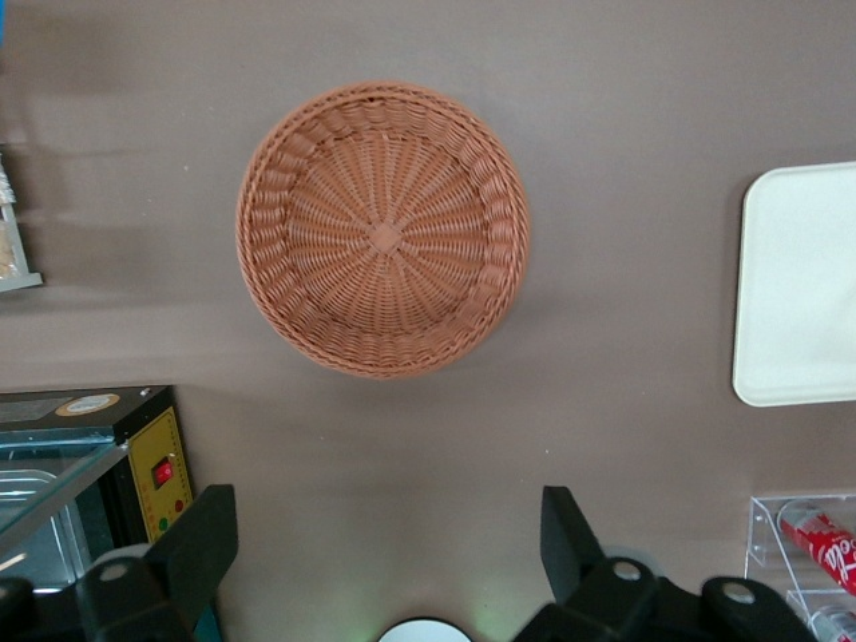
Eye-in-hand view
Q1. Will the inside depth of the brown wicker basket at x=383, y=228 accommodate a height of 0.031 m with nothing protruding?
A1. yes

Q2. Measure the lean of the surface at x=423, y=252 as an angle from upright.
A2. 89°

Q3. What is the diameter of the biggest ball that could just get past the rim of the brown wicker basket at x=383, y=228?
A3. 0.276 m

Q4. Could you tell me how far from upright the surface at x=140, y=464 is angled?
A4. 0°

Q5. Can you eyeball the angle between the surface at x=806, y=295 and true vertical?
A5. 90°

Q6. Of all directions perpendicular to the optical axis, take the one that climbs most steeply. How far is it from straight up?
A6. 76°

